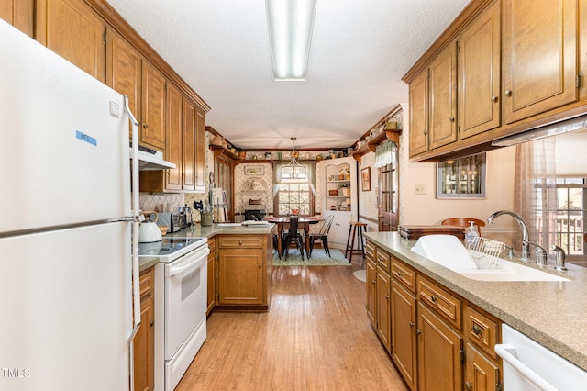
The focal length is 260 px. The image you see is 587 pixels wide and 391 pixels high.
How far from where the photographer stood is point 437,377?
1299mm

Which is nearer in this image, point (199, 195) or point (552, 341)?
point (552, 341)

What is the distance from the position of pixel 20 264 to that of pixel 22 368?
0.89ft

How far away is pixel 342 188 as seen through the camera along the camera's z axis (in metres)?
6.52

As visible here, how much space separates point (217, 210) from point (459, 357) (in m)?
3.59

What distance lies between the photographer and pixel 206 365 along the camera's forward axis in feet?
6.58

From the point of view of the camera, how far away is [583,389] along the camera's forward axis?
637 millimetres

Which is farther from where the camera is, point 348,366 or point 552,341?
point 348,366

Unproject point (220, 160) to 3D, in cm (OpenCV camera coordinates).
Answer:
(-154, -75, 550)

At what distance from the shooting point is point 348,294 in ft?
11.2

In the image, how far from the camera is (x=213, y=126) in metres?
4.52

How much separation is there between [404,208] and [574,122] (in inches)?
90.8

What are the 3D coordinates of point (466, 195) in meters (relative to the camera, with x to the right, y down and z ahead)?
(2.20, 0.01, 3.32)

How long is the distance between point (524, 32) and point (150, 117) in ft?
8.38

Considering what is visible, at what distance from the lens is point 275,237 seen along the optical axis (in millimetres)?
5707

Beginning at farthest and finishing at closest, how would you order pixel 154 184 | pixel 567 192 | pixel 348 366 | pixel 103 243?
pixel 567 192 → pixel 154 184 → pixel 348 366 → pixel 103 243

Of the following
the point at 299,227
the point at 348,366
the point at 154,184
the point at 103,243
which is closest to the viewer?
the point at 103,243

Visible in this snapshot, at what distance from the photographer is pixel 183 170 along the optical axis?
2.90m

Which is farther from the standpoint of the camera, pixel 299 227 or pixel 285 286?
pixel 299 227

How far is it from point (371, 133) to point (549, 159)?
96.6 inches

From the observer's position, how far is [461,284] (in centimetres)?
115

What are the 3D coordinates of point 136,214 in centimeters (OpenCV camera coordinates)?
(-72, 9, 120)

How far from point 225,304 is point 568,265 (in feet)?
9.25
